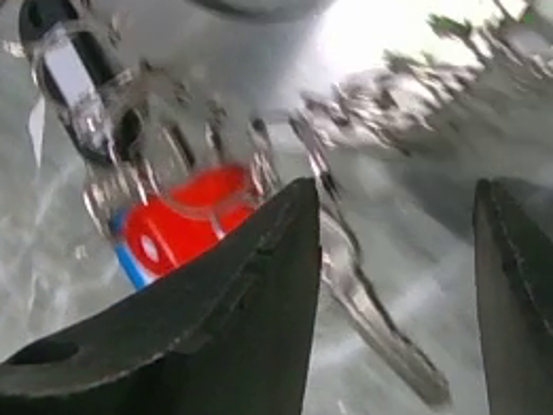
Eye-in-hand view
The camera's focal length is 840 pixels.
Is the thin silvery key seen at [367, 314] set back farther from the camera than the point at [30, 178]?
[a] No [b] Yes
[a]
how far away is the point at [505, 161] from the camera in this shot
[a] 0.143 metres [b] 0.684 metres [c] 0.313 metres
[a]
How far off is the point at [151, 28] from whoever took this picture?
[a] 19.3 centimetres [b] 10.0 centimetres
[a]
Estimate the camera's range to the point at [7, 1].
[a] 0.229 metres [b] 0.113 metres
[a]
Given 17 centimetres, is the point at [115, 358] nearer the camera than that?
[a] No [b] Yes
[b]
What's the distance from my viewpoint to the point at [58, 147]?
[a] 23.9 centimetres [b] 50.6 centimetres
[a]
